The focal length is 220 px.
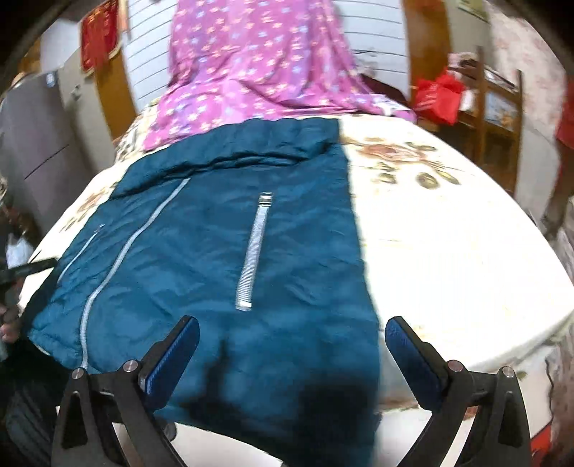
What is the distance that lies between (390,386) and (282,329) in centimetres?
8.5

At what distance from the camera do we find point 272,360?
0.429 feet

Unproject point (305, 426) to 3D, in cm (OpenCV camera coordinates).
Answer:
(0.9, 9.7, 9.8)

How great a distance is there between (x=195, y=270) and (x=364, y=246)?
16.1cm

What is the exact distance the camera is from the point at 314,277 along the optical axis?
17.2 cm

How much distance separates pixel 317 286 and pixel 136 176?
0.467 meters

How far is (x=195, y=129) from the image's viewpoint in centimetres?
78.5

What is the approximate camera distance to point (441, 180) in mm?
298

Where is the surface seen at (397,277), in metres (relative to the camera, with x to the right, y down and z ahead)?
(0.094, 0.020, 0.176)

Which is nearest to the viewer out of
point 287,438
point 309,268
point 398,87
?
point 287,438

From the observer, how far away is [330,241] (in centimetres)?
19.6

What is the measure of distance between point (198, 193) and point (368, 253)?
0.249 meters

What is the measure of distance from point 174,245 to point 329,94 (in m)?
1.032

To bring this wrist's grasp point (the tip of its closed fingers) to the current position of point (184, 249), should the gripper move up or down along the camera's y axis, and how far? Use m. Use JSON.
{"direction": "up", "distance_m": 0.042}

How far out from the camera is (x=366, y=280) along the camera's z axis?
0.532 ft

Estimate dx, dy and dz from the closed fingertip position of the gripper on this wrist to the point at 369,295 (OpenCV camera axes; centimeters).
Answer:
(5.7, -0.7, 2.3)

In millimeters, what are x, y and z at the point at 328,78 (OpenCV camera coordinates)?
(189, -842, 797)

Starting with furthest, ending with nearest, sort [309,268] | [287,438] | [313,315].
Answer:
[309,268]
[313,315]
[287,438]

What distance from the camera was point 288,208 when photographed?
24.1cm

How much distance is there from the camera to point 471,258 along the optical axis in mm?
178

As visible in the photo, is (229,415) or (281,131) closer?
(229,415)

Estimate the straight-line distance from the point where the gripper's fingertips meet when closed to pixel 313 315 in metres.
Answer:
0.026

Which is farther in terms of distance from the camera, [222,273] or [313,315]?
[222,273]

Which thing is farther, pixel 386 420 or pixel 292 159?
pixel 292 159

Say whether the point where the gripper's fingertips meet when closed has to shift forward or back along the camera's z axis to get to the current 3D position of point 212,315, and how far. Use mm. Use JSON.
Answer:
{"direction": "forward", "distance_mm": 27}

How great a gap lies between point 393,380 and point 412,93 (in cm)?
148.5

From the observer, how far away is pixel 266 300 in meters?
0.163
